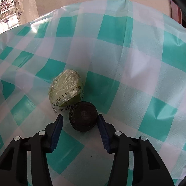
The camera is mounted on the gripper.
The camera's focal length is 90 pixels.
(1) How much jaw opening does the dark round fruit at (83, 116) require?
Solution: 0.037m
